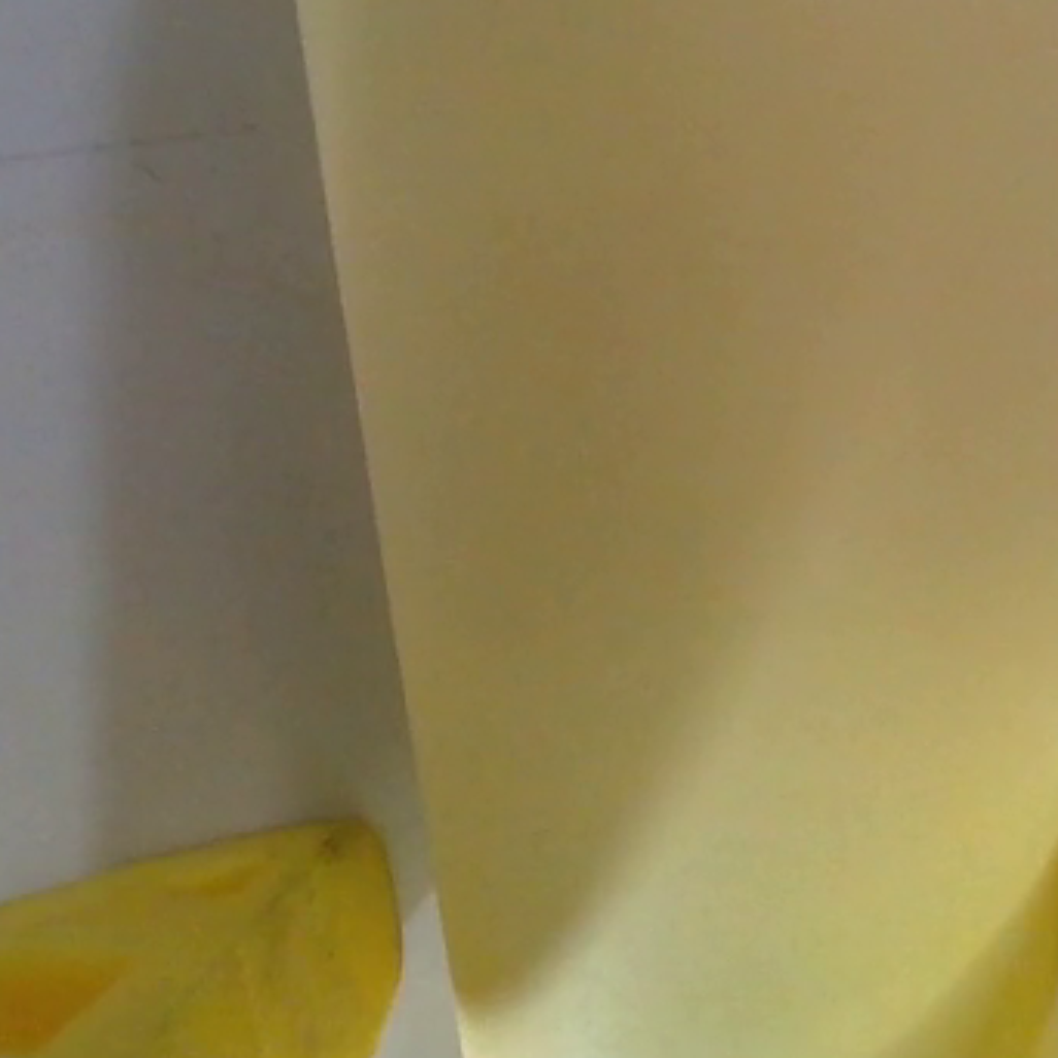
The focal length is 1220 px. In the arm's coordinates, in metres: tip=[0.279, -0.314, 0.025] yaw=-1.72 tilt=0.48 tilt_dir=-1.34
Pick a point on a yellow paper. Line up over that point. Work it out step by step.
Yellow paper: at (849, 78)
Spot straight below the gripper: (676, 801)
Error right in the image ≈ 0.014 m
Error up in the image ≈ 0.058 m
Image right, in the arm's axes = (cos(yaw), sin(yaw)) = (cos(-1.72), sin(-1.72)) = (-0.149, -0.989)
Image up, in the arm's axes = (-sin(yaw), cos(yaw)) = (0.989, -0.149)
Move = error right × image right + error up × image up = 0.014 × (-0.149, -0.989) + 0.058 × (0.989, -0.149) = (0.055, -0.022) m
New position = tip + move = (0.279, -0.314) + (0.055, -0.022) = (0.334, -0.336) m
Length of the move = √(0.055² + (-0.022)²) = 0.059 m
Already lined up (within 0.02 m)? 0.059 ≥ 0.02, so no
